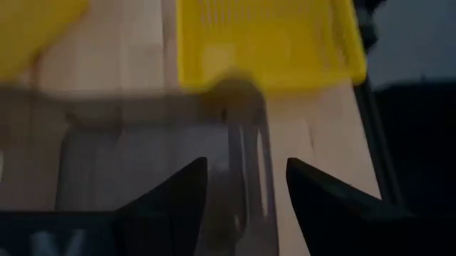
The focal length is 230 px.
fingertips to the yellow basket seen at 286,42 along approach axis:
7 inches.
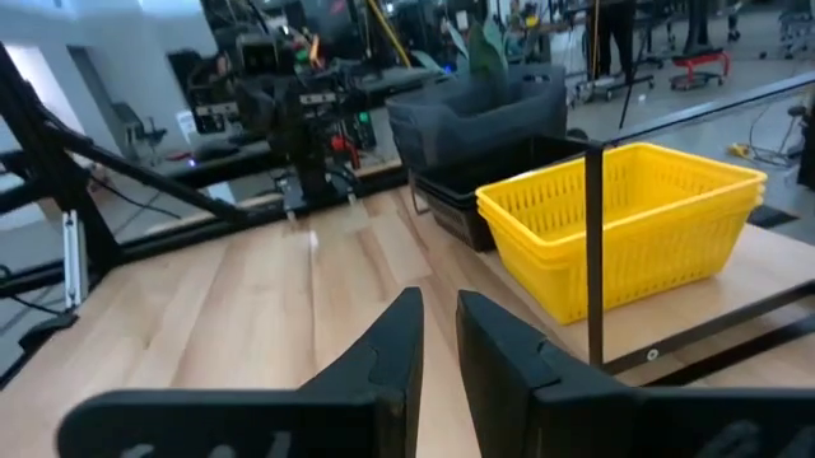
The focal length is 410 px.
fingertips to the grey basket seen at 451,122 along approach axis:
14 inches.
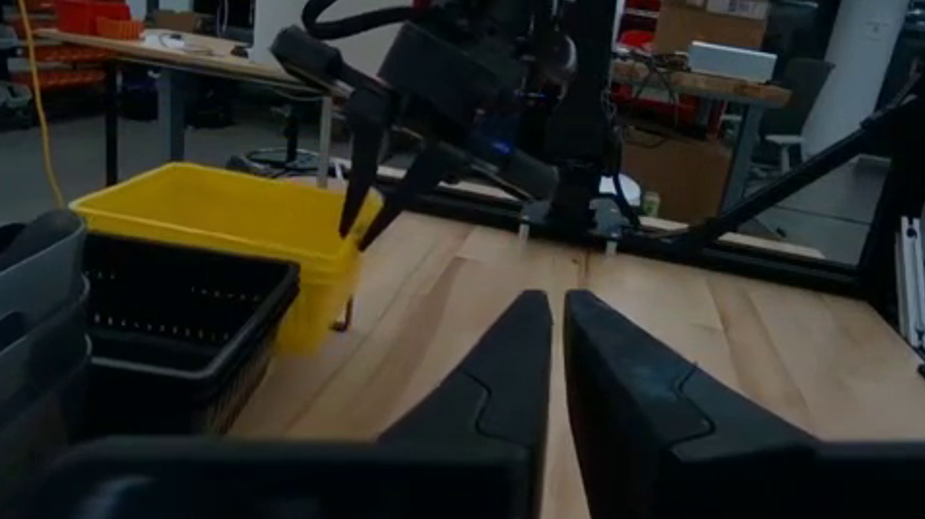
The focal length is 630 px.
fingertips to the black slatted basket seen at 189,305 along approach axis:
8 inches.
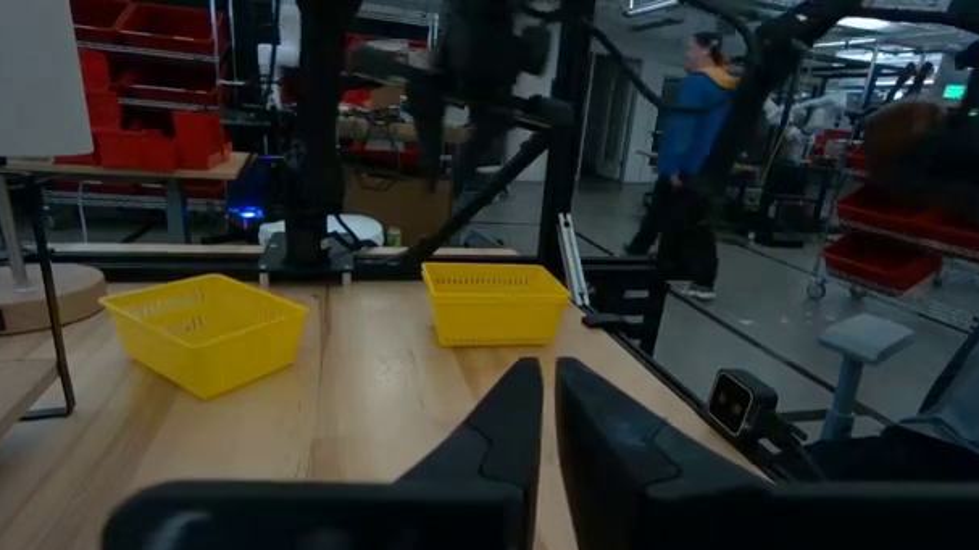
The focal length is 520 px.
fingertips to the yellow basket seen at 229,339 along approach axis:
11 inches.
